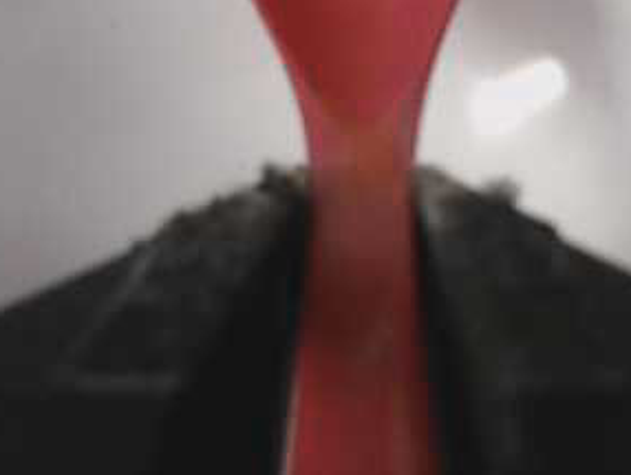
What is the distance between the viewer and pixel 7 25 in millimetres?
232

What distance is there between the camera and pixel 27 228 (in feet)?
0.778

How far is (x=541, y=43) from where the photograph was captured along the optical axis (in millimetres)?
234

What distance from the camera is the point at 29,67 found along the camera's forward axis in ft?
0.774

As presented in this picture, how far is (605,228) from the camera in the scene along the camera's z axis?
22.3 cm

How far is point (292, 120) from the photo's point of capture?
0.245 m

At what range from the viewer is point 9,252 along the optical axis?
23.5cm

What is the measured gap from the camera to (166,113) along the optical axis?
245mm

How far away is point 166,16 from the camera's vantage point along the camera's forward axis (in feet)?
0.797

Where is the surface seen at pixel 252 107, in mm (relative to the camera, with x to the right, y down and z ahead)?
(-11, -22, 245)
